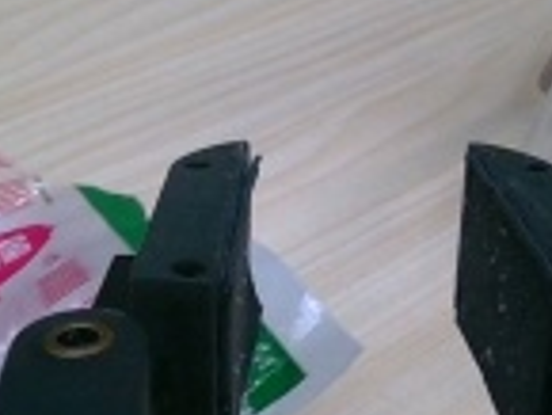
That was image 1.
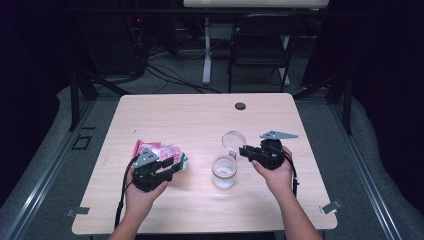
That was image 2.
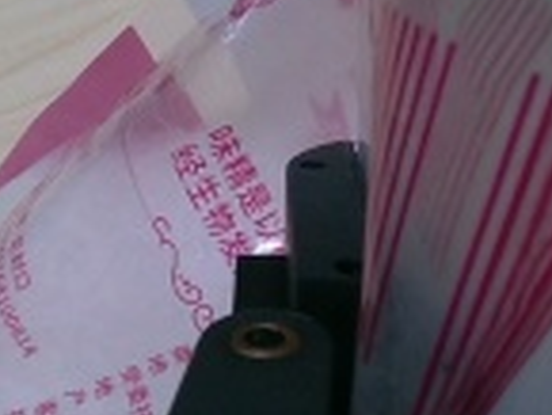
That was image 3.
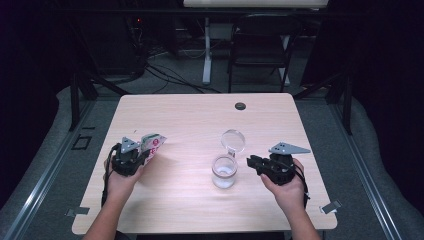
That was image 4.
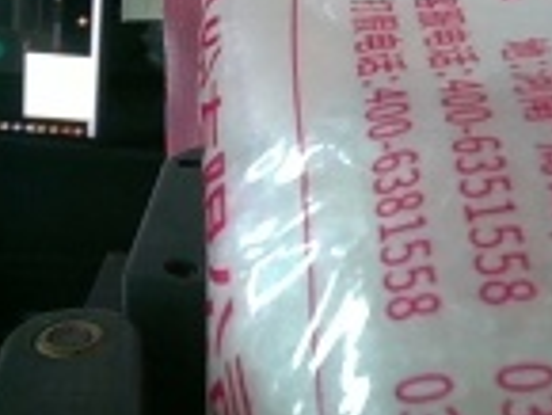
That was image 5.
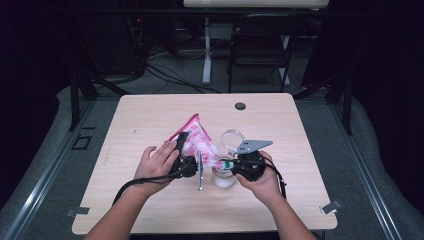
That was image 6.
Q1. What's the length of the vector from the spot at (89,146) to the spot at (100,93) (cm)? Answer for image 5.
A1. 12.1 centimeters.

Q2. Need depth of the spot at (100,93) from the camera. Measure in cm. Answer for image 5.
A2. 175.7 centimeters.

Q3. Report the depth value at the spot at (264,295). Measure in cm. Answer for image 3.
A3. 9.3 centimeters.

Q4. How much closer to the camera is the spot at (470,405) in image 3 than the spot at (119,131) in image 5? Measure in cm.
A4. 170.7 centimeters.

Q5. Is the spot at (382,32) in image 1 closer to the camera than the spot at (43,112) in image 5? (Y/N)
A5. Y.

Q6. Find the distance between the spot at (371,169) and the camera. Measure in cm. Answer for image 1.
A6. 29.0 centimeters.

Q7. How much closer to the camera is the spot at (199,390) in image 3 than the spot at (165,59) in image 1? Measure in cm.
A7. 24.0 centimeters.

